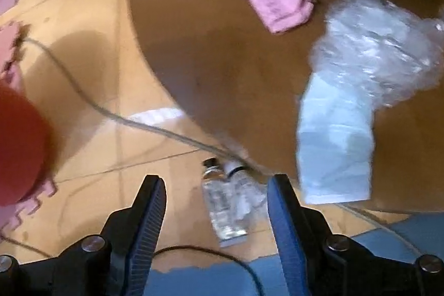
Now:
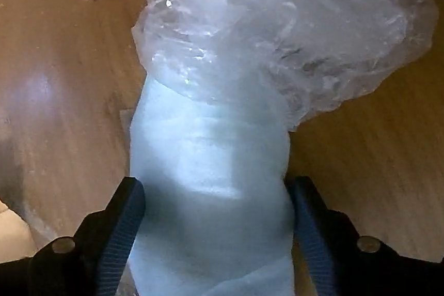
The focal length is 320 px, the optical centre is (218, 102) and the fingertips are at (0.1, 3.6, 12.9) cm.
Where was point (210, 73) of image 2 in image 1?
[344, 80]
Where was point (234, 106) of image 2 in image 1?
[351, 95]
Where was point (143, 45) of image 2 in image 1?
[314, 65]
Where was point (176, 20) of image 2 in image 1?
[330, 57]
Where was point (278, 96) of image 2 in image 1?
[368, 95]
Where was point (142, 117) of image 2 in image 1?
[311, 96]
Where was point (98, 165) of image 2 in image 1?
[277, 115]
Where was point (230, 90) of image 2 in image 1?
[350, 88]
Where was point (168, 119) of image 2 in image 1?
[324, 98]
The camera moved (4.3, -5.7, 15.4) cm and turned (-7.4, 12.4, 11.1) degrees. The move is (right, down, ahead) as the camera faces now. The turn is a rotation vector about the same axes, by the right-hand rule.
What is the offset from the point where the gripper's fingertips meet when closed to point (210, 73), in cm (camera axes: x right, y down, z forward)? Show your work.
Same point in image 1: (344, 80)
Lens distortion: too large to triangulate
Estimated depth: about 11.2 cm
Right of the camera = (x - centre x) * depth / focal length = (210 - 218) * 11.2 / 320 = -0.3 cm
Down from the camera = (y - centre y) * depth / focal length = (73 - 102) * 11.2 / 320 = -1.0 cm
From the fingertips = (right, down, depth) - fingertips = (-0.3, -1.0, 11.2) - (0.1, 3.6, 12.9) = (-0.4, -4.6, -1.7) cm
Between the fingers? no
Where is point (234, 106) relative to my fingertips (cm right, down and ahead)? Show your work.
Same point in image 1: (351, 95)
Lens distortion: small
Without the rotation = (351, 95) rotated by (7.4, -12.4, -11.1) degrees = (270, 37)
Disparity in y = 37 - 106 = -69 px
Pixels from centre = 37 - 102 = -65 px
Depth = (focal length * move down - pixels from centre * move ahead) / disparity = (320 * (-5.7) - (-65) * 15.4) / (-69) = (-1824 - (-1001)) / (-69) = -823 / (-69) = 11.9 cm
Right of the camera = (x - centre x) * depth / focal length = (234 - 218) * 11.9 / 320 = 0.6 cm
Down from the camera = (y - centre y) * depth / focal length = (106 - 102) * 11.9 / 320 = 0.1 cm
From the fingertips = (right, down, depth) - fingertips = (0.6, 0.1, 11.9) - (0.1, 3.6, 12.9) = (0.5, -3.5, -1.0) cm
Between the fingers? no
